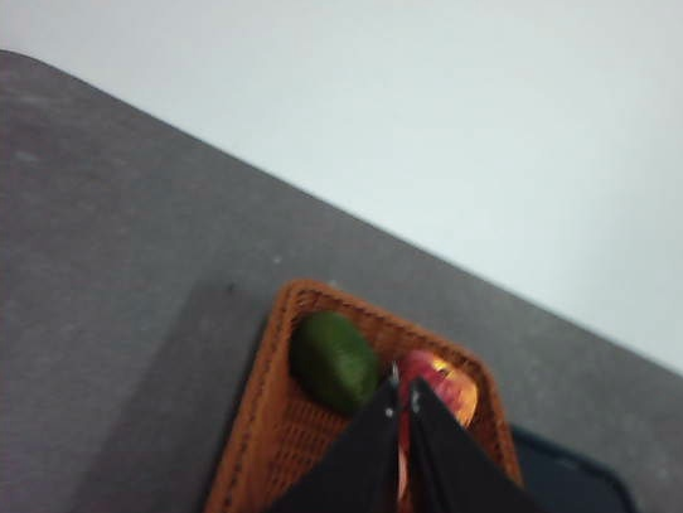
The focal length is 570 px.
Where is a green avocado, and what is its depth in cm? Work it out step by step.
Position in the image: (333, 361)
Opposite edges: (304, 387), (363, 337)
Size in the image = √((363 − 304)² + (387 − 337)²) = 77 px
True size ≈ 5.7 cm
Depth = focal length × true size ÷ size in the image = 570 × 5.7 ÷ 77 = 42.2 cm
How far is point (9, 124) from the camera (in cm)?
54.0
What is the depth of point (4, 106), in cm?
55.8
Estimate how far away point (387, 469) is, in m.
0.092
